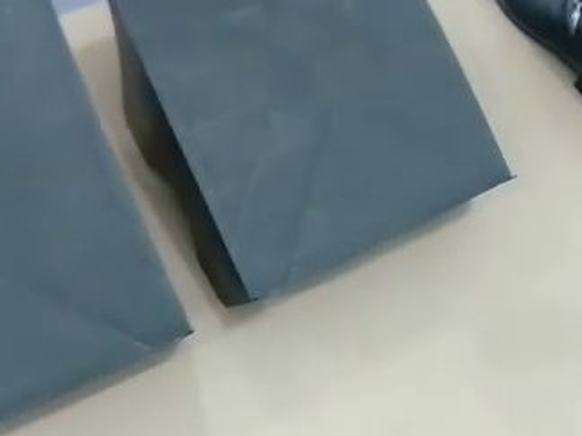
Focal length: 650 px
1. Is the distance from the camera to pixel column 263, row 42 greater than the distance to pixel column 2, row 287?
Yes
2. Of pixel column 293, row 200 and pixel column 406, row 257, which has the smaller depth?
pixel column 293, row 200
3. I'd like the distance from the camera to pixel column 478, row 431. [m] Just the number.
0.435
